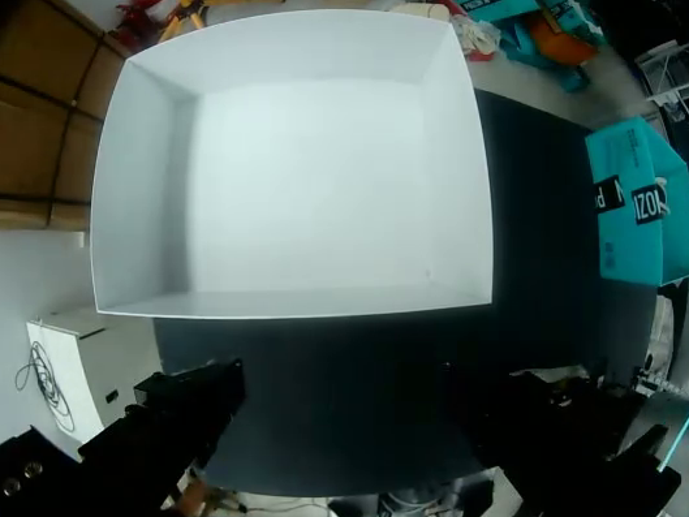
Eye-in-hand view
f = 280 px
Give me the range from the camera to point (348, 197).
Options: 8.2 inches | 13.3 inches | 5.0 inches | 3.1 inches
13.3 inches

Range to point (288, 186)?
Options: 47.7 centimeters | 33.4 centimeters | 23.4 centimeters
33.4 centimeters

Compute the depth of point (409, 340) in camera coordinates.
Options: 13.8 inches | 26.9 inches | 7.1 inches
13.8 inches

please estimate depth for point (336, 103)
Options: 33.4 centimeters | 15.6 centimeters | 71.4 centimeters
33.4 centimeters

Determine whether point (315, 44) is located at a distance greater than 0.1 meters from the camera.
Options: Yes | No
Yes

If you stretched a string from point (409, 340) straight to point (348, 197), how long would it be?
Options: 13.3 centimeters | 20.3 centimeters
20.3 centimeters

